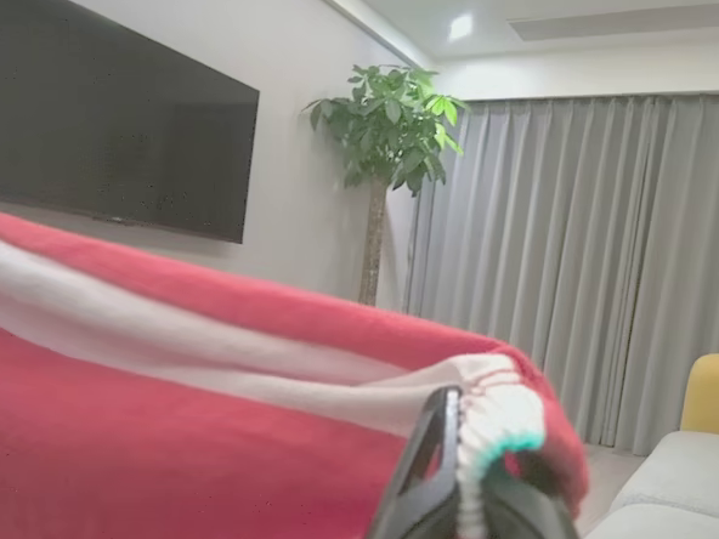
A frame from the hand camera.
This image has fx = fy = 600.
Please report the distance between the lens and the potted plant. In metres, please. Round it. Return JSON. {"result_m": 3.3}
